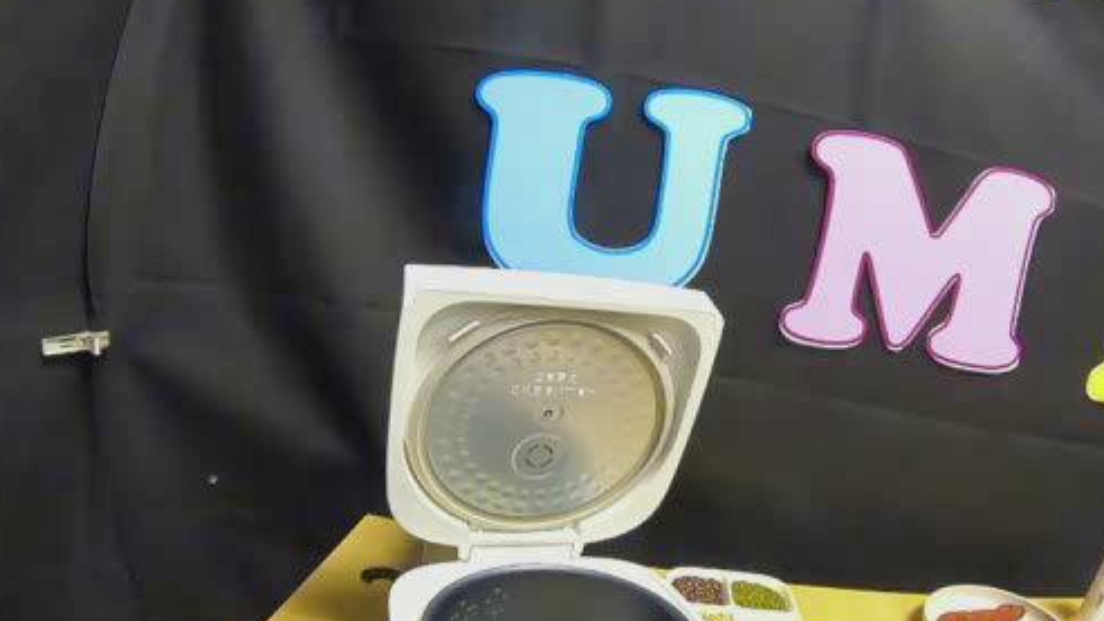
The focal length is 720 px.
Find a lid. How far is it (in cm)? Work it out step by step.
Location: (555, 362)
Edges: (393, 398), (690, 427)
Size in pixels = √((690 - 393)² + (427 - 398)²) = 298 px
Actual size ≈ 23.0 cm
Depth = focal length · actual size / size in pixels = 720 · 23.0 / 298 = 55.6 cm
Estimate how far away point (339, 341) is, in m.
0.884
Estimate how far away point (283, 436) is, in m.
0.917
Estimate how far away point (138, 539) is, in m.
0.897
